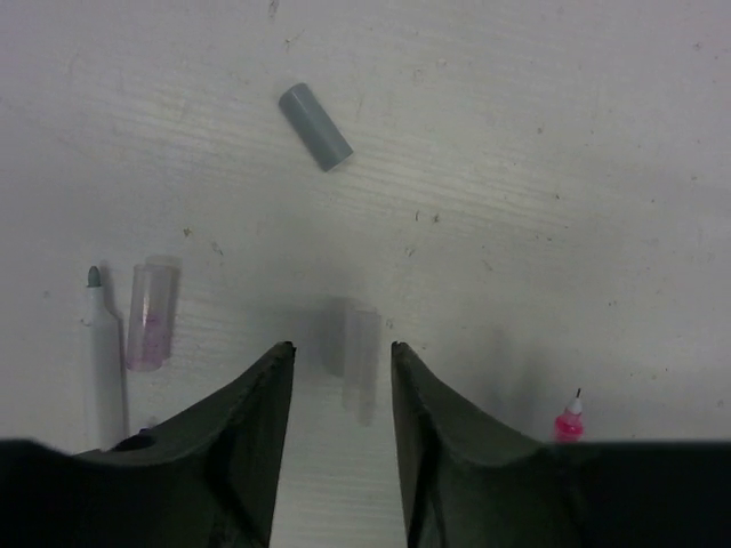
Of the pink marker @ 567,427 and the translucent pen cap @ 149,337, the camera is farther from the translucent pen cap.
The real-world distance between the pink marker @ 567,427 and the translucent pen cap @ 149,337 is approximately 150 millimeters.
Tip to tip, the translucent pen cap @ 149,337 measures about 40 millimeters.
